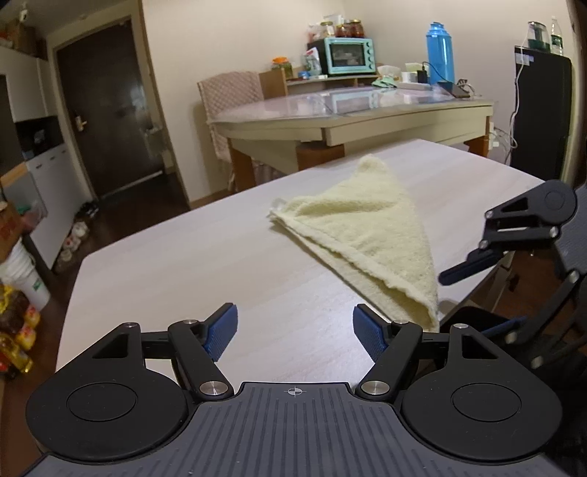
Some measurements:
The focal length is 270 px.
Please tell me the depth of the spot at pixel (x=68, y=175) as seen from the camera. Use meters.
2.100 meters
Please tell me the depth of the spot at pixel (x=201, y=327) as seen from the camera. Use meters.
0.106 meters
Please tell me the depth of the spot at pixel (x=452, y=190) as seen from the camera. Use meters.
0.378 meters
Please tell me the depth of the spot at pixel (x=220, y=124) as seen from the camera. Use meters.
0.746 meters
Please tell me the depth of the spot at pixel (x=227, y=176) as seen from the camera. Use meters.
1.861 meters
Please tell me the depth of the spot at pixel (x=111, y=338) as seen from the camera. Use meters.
0.078 meters
